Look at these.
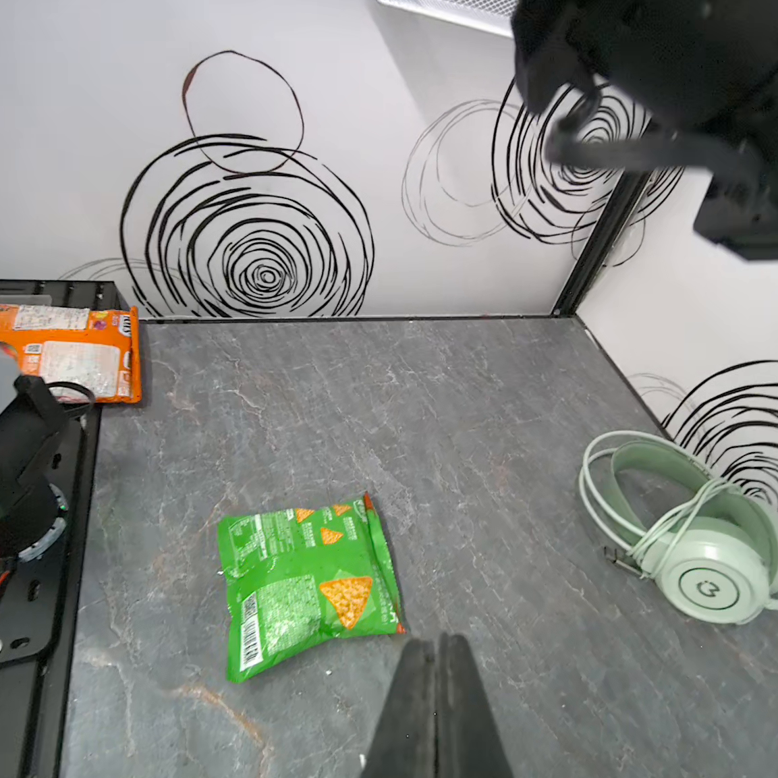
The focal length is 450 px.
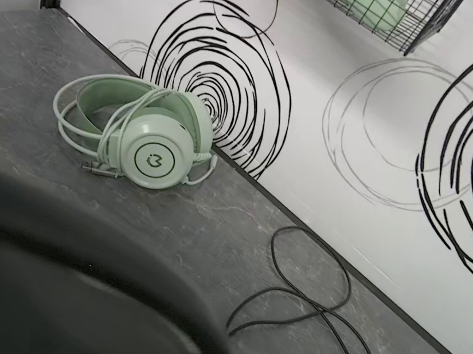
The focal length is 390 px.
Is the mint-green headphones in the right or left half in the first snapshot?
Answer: Right.
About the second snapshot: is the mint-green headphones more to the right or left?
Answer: Left.
